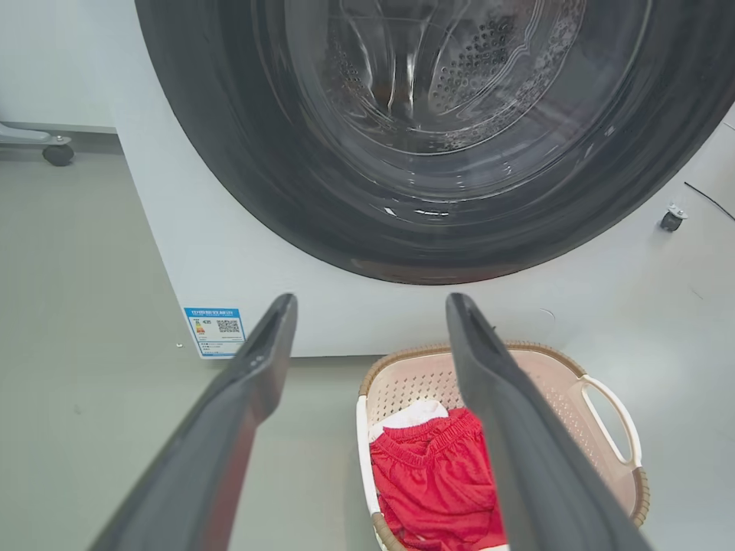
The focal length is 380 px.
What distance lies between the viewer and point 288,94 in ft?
1.038

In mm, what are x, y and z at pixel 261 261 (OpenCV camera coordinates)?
(-123, -16, 437)

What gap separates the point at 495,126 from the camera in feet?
1.303

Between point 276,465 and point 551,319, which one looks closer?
point 276,465

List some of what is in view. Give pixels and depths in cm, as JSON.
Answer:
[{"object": "laundry basket", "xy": [575, 391], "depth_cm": 47.1}]

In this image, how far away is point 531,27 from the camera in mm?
344

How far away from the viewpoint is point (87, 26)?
26.5 cm

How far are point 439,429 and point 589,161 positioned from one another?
14.18 inches

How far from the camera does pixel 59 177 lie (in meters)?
0.919

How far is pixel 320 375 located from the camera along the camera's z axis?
590 mm

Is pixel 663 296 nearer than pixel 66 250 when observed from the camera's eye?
No

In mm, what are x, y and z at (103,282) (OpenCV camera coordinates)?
(-484, 12, 679)

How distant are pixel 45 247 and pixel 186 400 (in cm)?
48.7

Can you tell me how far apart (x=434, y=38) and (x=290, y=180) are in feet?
0.607

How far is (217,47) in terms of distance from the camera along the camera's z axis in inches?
10.88

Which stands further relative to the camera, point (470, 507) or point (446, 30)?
point (470, 507)

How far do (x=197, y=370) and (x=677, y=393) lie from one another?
0.854 m

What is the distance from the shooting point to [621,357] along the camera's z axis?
0.715 meters
